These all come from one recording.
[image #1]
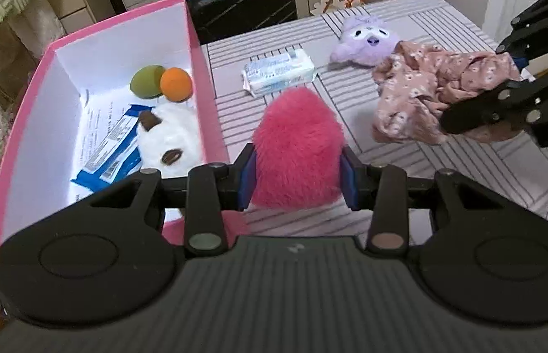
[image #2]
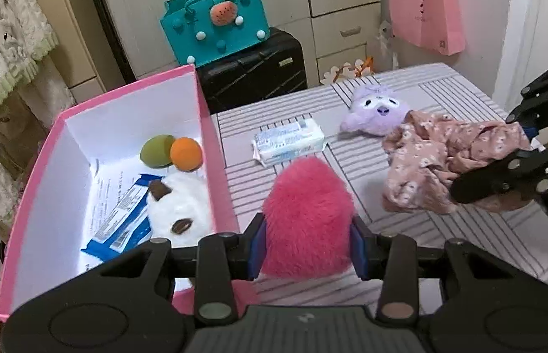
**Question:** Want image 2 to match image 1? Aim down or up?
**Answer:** down

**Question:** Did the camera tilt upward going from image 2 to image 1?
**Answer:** no

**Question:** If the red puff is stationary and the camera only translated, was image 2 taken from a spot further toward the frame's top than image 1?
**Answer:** yes

